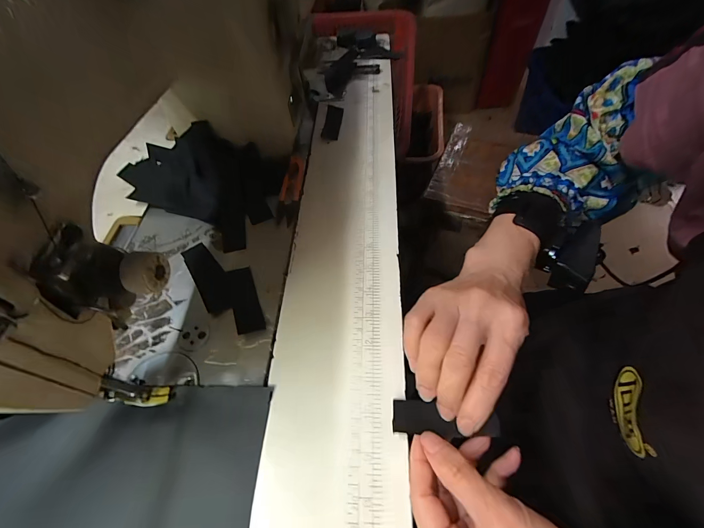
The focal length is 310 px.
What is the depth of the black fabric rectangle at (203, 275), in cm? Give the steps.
Endpoints: (195, 245), (225, 311)
True size: about 7.1 cm
Size in the image = sqrt((225 - 195)^2 + (311 - 245)^2) = 72 px
Depth = focal length * true size / size in the image = 310 * 7.1 / 72 = 30.6 cm
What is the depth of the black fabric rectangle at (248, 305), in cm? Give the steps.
Endpoints: (237, 269), (252, 333)
True size: about 6.2 cm
Size in the image = sqrt((252 - 237)^2 + (333 - 269)^2) = 66 px
Depth = focal length * true size / size in the image = 310 * 6.2 / 66 = 29.1 cm
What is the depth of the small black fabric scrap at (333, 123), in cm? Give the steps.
Endpoints: (336, 106), (328, 141)
True size: about 5.1 cm
Size in the image = sqrt((336 - 328)^2 + (141 - 106)^2) = 36 px
Depth = focal length * true size / size in the image = 310 * 5.1 / 36 = 43.9 cm
